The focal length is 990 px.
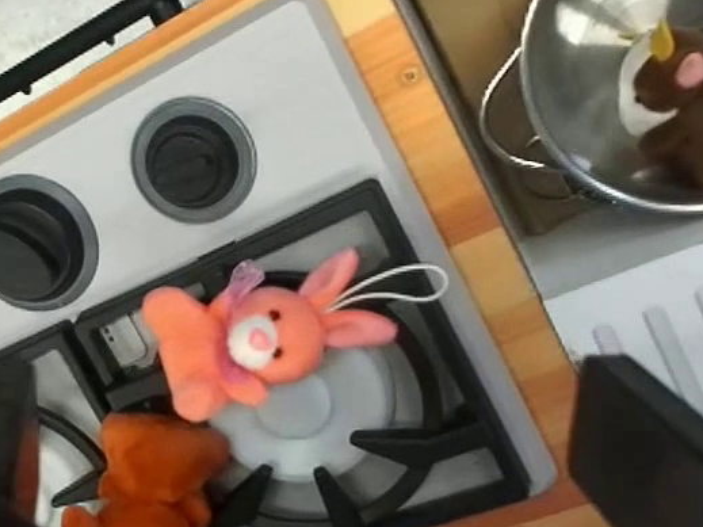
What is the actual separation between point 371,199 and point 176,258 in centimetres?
8.2

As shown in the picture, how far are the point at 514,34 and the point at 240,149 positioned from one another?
5.51 inches

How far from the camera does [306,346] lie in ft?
1.16

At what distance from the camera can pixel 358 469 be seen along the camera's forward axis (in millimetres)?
403

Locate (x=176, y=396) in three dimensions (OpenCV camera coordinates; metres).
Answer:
(-0.064, 0.049, 0.363)

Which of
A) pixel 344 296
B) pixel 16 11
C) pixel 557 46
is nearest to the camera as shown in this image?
pixel 344 296

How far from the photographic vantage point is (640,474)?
0.503 ft

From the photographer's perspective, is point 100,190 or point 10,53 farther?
point 10,53

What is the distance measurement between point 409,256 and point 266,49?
3.64 inches

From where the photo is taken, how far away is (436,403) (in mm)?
386

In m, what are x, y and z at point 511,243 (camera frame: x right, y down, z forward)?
(0.058, -0.007, 0.395)

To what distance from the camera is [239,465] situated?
1.348ft

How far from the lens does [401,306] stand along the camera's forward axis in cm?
38.2

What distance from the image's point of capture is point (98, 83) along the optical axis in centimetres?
39.3

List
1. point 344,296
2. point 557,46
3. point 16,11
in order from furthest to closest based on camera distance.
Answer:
point 16,11 > point 557,46 > point 344,296

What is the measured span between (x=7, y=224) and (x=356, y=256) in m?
0.14

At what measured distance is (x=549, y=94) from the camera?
41.3cm

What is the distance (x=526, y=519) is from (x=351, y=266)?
13.2cm

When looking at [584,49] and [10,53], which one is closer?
[584,49]

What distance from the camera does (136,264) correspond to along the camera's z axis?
0.40 m

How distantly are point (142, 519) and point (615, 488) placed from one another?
0.25m

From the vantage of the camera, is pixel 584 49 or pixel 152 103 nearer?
pixel 152 103

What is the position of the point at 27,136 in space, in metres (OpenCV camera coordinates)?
(-0.132, -0.053, 0.395)
